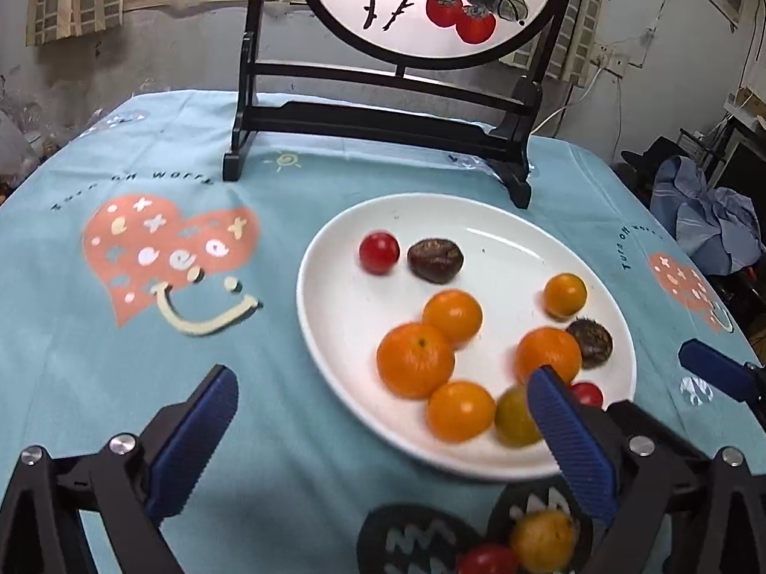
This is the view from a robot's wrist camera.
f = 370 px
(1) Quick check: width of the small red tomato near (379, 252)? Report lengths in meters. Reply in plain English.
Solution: My estimate is 0.030 meters.
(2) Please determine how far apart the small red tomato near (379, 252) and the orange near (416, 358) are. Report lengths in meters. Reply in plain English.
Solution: About 0.100 meters.
